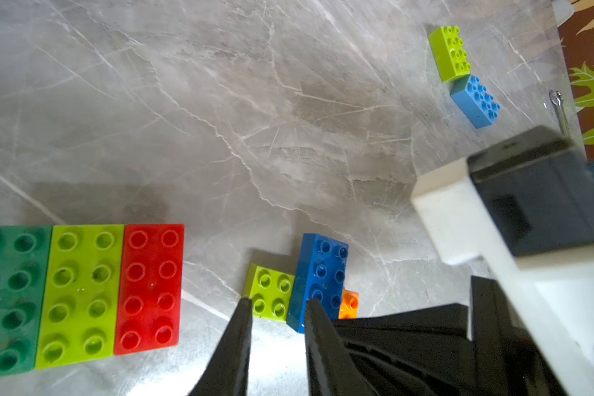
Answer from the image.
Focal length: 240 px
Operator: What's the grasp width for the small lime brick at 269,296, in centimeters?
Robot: 3.6 cm
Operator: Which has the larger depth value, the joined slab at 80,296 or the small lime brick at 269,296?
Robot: The small lime brick
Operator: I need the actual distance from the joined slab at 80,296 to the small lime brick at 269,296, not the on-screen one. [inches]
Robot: 4.4 in
